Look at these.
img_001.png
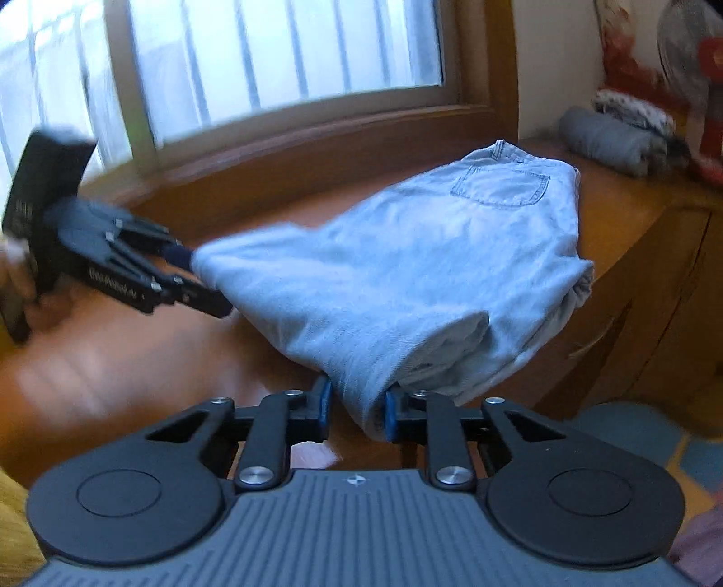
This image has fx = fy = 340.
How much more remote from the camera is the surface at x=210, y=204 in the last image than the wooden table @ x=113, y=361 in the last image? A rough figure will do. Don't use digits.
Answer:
One hundred forty-seven millimetres
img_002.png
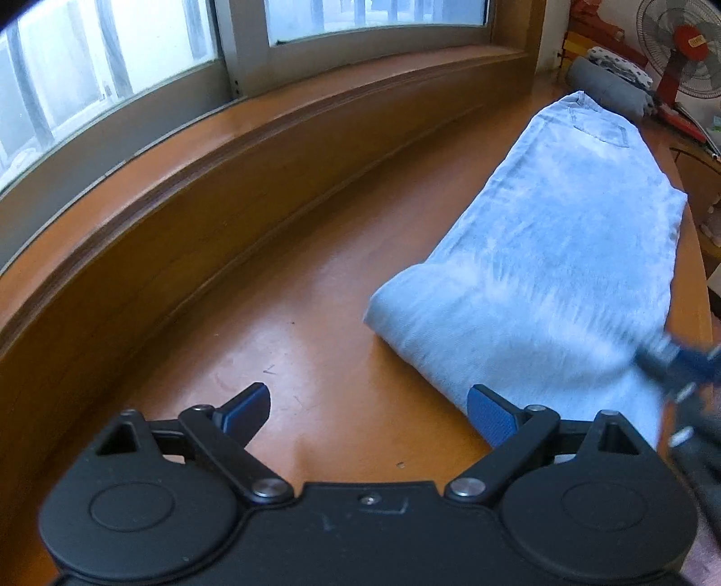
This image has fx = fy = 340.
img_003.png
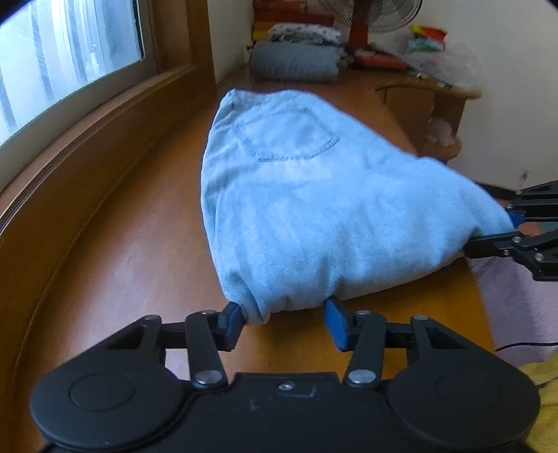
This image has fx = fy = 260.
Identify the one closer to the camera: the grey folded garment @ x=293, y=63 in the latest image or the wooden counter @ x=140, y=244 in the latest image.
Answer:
The wooden counter
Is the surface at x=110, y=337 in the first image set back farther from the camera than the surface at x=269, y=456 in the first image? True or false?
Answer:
True
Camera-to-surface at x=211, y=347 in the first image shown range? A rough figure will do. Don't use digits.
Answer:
Two hundred forty-four millimetres
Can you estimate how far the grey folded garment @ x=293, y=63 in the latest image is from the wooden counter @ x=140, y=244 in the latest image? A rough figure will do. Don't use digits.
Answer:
Six hundred five millimetres
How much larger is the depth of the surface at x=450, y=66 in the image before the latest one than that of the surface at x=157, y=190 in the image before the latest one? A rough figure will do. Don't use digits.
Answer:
One hundred ninety-nine millimetres
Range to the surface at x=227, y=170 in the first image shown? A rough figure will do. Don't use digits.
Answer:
Three hundred eighty-six millimetres
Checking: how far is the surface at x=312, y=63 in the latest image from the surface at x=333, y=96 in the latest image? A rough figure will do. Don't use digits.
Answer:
One hundred fifty-one millimetres
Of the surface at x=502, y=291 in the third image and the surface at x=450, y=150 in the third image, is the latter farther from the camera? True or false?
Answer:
True
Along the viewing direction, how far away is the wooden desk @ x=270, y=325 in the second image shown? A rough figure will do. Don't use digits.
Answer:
Two hundred eighteen millimetres
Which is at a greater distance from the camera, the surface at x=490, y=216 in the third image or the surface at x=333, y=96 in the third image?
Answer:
The surface at x=333, y=96 in the third image
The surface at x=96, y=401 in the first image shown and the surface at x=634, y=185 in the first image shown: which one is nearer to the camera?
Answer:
The surface at x=96, y=401 in the first image shown
